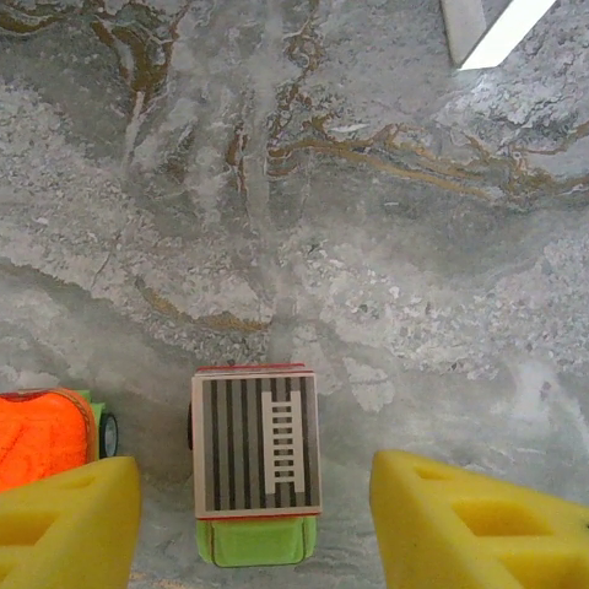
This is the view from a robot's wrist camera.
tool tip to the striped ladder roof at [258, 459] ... 0.4 cm
